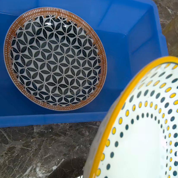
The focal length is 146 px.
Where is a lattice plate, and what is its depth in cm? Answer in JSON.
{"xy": [54, 59], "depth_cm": 31.5}
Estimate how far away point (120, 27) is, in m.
0.38
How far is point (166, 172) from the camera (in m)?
0.19
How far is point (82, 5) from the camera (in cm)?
30.4
